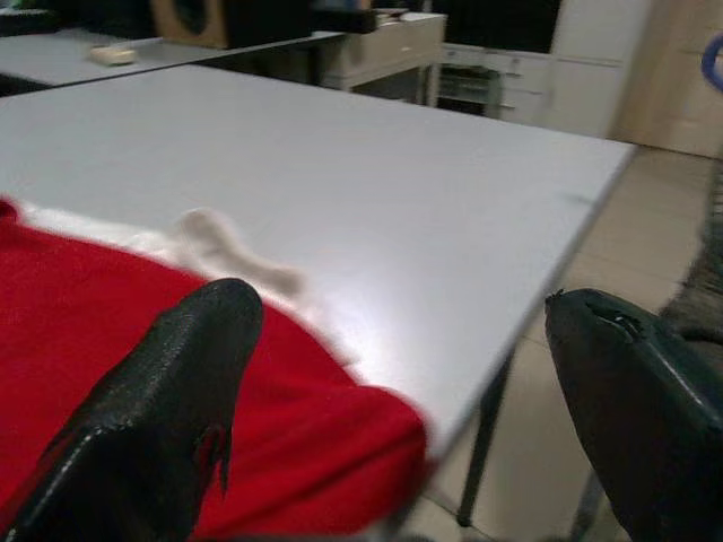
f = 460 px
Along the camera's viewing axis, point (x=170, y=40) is 95 centimeters out.
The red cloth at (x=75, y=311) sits 21 centimeters from the camera.
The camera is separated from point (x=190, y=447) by 7 centimeters.
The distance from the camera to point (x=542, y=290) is 28 centimeters.
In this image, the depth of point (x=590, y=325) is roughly 8 centimeters.
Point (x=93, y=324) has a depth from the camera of 20 centimeters.
